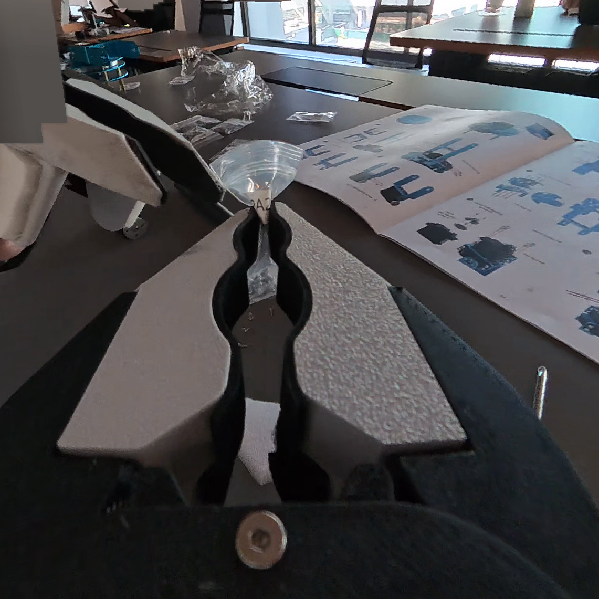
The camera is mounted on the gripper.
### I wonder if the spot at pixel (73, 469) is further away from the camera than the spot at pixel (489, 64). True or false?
False

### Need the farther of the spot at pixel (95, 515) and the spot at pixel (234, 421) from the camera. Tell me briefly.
The spot at pixel (234, 421), it's more distant.

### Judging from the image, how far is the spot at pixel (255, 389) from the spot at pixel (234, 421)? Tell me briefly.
roughly 160 millimeters

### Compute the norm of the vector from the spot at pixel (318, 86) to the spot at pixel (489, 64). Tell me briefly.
~965 millimeters

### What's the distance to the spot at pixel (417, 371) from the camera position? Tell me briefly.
Somewhere near 80 millimeters.

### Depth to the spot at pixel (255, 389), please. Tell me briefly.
About 238 millimeters from the camera.

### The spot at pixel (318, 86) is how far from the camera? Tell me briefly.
About 702 millimeters.

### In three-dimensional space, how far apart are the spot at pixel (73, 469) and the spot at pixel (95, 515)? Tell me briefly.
Straight line: 8 millimeters.

